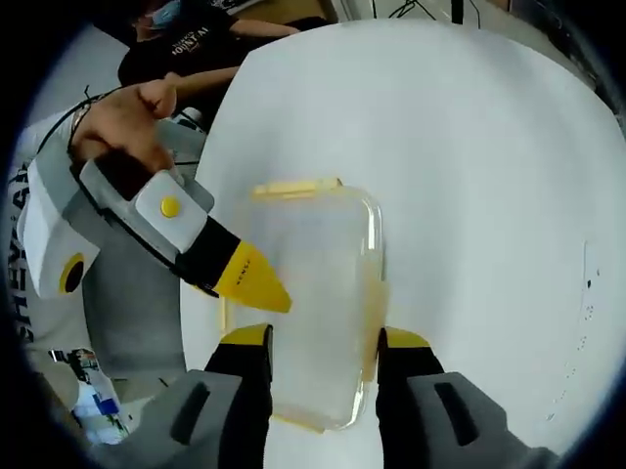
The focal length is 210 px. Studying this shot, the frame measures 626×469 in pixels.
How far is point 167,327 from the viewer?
9.36 inches

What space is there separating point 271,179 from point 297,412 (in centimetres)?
28.5

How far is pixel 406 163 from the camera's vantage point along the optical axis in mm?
182

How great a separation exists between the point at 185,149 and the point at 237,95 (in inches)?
5.48

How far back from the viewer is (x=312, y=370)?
0.603 ft

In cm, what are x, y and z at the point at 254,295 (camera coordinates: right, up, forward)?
(-3.0, -2.6, 8.8)

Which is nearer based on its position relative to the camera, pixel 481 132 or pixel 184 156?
pixel 481 132

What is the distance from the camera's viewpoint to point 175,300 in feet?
0.85

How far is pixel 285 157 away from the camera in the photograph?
23.0 cm

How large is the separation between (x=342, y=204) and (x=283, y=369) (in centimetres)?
19.1

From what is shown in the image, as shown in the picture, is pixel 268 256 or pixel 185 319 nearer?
pixel 268 256

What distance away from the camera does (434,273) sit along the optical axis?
0.16 meters

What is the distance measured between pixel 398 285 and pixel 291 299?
10.5 cm

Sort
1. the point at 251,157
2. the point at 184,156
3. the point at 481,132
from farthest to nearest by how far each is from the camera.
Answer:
the point at 184,156 → the point at 251,157 → the point at 481,132

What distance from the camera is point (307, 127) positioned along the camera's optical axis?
226mm

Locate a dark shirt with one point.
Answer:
(191,49)

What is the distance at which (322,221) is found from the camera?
20.3 cm

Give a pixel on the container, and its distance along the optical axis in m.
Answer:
(313, 274), 0.198 m

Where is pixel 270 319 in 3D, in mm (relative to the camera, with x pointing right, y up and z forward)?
(-54, -88, 207)
